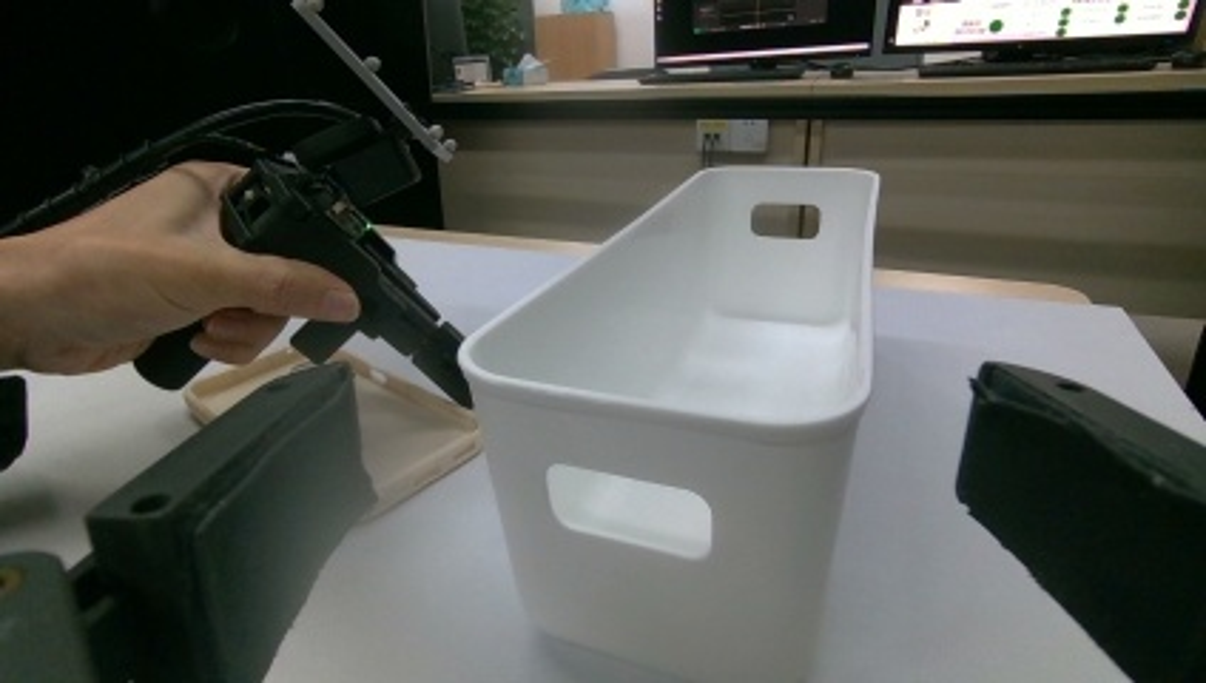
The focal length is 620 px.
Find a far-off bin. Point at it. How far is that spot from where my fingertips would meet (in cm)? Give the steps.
Where the fingertips would meet: at (650, 387), depth ~ 11.2 cm
Far-off bin: at (672, 374), depth ~ 33.4 cm
Forward = object depth - fingertip depth = 33.4 - 11.2 = 22.2 cm
Right of the fingertips ~ 3.0 cm
Down from the fingertips ~ 0.9 cm
Distance = sqrt(forward**2 + right**2 + down**2) = sqrt(22.2**2 + 3.0**2 + 0.9**2) = 22.4 cm
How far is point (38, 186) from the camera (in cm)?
117.8
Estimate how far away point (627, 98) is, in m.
1.20
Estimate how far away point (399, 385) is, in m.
0.34
